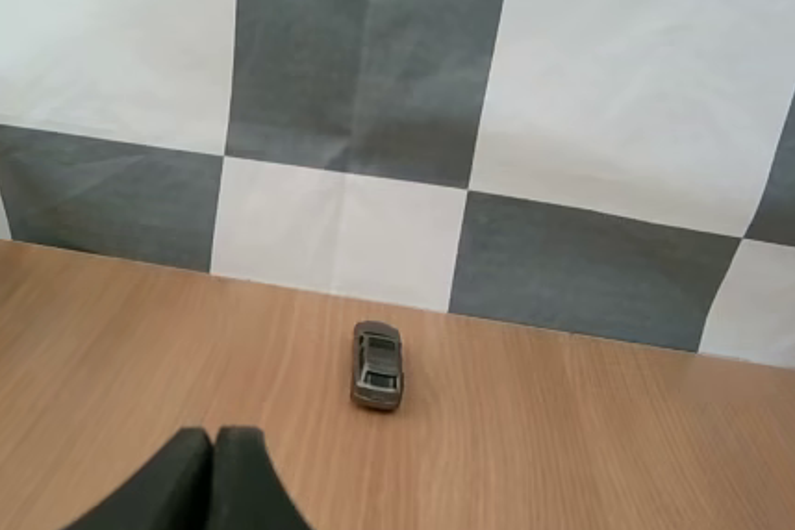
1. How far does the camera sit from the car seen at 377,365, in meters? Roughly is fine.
From the viewpoint of this photo, the car seen at 377,365 is 0.37 m away.
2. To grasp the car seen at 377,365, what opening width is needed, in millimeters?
The car seen at 377,365 is approximately 25 mm in width.
